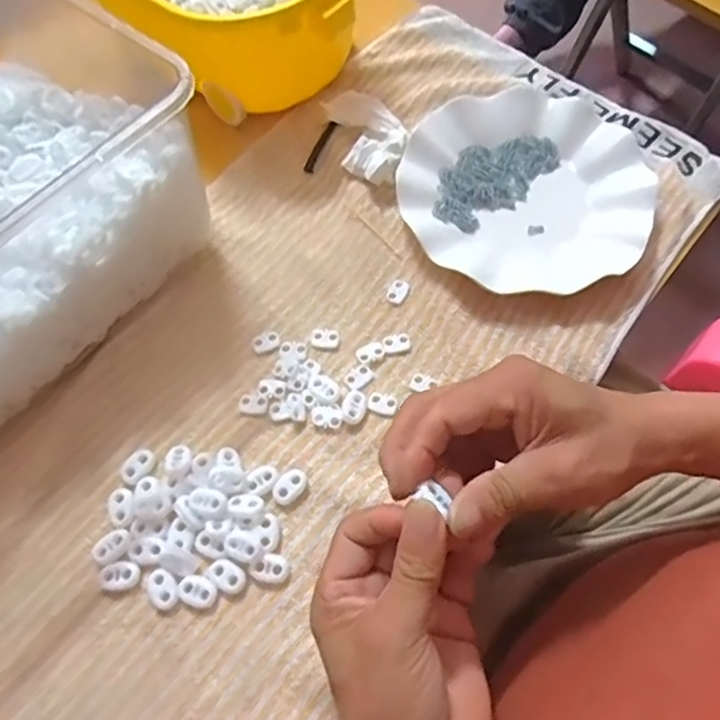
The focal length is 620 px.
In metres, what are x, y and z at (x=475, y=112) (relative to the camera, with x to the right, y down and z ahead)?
(0.091, -0.194, 0.477)

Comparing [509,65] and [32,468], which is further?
[509,65]

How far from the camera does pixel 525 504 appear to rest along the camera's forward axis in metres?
0.282

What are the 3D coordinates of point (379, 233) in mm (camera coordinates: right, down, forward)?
(15, -93, 457)

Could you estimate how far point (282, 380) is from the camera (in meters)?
0.413

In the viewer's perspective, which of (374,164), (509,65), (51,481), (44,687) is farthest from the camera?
(509,65)

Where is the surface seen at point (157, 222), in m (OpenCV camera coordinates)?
(-0.126, -0.086, 0.398)

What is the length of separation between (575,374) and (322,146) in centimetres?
26.4

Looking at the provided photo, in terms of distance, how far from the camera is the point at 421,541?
27.8cm

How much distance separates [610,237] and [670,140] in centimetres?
12.2

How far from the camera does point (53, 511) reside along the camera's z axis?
394 millimetres

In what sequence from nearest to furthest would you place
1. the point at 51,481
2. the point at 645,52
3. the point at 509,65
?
1. the point at 51,481
2. the point at 509,65
3. the point at 645,52

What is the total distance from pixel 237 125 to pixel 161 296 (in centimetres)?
16.8

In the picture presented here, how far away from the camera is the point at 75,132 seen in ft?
1.358

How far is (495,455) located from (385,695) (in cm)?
13.6

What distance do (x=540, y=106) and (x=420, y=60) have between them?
0.380ft

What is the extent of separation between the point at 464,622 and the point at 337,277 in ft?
0.792

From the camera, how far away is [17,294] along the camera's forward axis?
0.363 m

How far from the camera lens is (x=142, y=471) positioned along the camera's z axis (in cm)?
39.4

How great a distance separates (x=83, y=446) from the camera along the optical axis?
0.414 m

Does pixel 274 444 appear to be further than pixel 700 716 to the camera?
Yes

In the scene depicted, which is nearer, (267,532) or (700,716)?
(700,716)

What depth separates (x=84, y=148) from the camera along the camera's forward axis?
0.411 m
